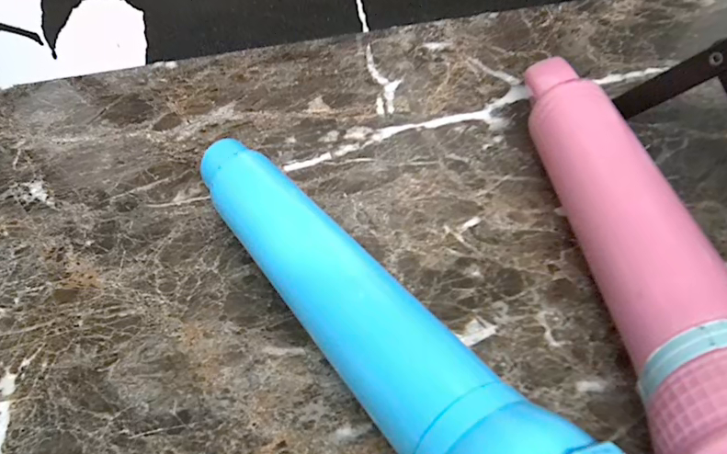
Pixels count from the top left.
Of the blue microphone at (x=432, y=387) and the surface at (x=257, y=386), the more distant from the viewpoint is the surface at (x=257, y=386).
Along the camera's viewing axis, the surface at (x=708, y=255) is 0.196 metres out.
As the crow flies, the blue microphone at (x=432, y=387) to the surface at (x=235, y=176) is 0.131 metres.
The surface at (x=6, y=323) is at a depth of 0.247 metres.
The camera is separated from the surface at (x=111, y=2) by 0.409 metres.
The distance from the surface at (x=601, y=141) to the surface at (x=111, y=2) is 0.320 metres.
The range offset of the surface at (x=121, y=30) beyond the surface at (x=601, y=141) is 0.177 metres.
